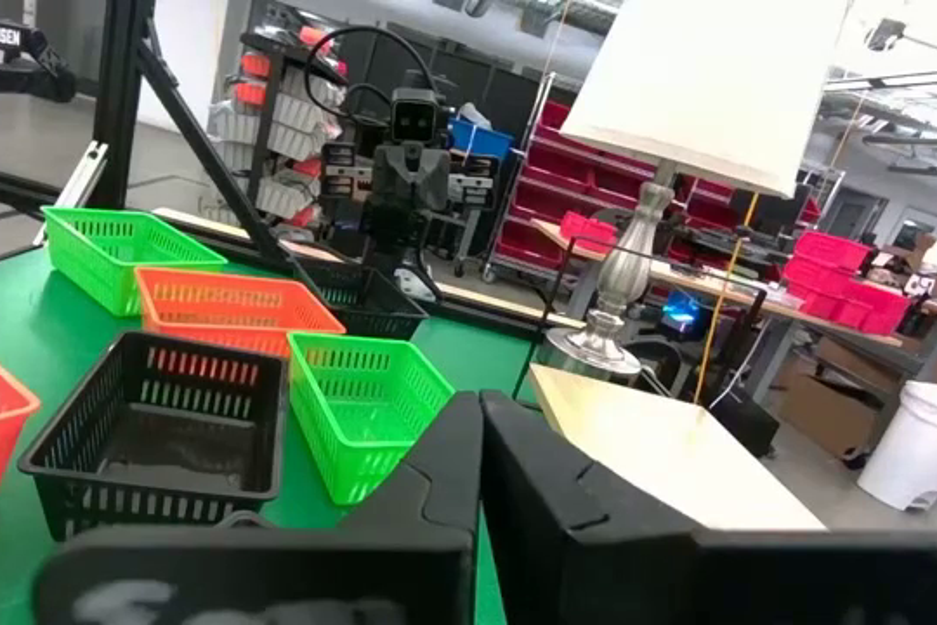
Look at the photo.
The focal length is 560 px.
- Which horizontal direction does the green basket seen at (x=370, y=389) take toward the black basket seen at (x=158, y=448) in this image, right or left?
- left
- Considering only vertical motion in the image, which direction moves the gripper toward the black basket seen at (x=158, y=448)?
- down
